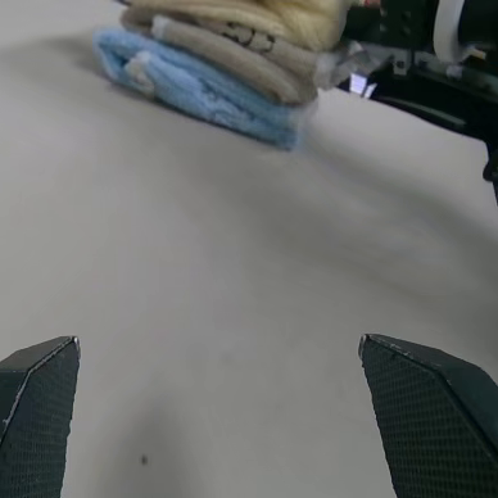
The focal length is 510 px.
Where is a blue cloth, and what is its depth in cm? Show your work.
Position in the image: (139, 63)
Edge pixels: (94, 43), (297, 131)
Size in the image = √((297 − 94)² + (131 − 43)²) = 221 px
True size ≈ 16.9 cm
Depth = focal length × true size ÷ size in the image = 510 × 16.9 ÷ 221 = 39.0 cm
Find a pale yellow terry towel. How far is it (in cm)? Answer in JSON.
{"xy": [312, 25], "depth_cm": 32.7}
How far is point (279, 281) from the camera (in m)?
0.226
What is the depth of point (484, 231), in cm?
34.7
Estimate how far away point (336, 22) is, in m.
0.325
